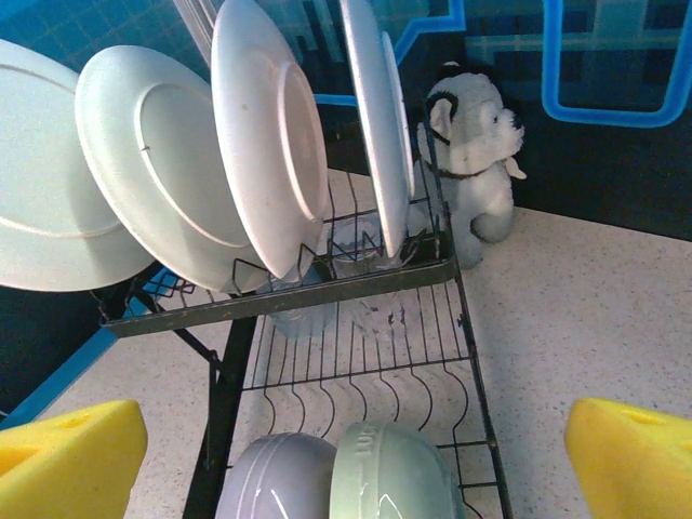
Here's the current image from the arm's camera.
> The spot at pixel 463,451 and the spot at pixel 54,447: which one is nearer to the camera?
The spot at pixel 54,447.
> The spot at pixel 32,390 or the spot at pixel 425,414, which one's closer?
The spot at pixel 425,414.
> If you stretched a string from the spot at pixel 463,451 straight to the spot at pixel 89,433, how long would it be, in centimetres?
39.3 centimetres.
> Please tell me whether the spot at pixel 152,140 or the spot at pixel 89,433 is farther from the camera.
The spot at pixel 152,140.
